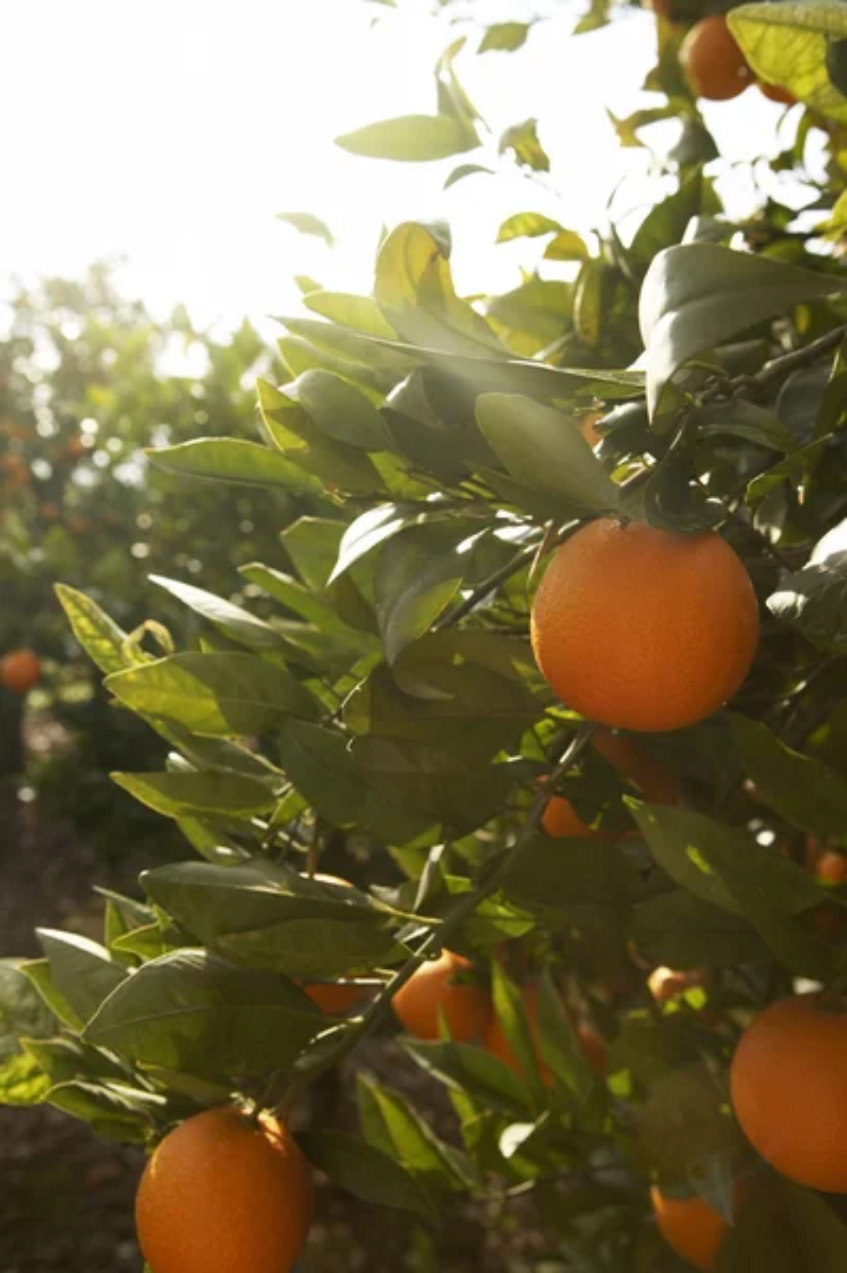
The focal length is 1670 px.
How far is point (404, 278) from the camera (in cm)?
59.3
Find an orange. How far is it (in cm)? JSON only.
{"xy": [644, 624], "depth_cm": 56.0}
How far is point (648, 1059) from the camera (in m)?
0.76
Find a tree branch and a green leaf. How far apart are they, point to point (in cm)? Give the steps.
Tree branch: at (440, 930), depth ~ 65.6 cm
Green leaf: at (206, 1017), depth ~ 61.8 cm
Difference in the image plane ~ 9.0 cm
Depth difference = 65.6 - 61.8 = 3.8 cm
Total distance = sqrt(difference in the image plane**2 + depth difference**2) = sqrt(9.0**2 + 3.8**2) = 9.8 cm
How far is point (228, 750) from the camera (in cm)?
75.1
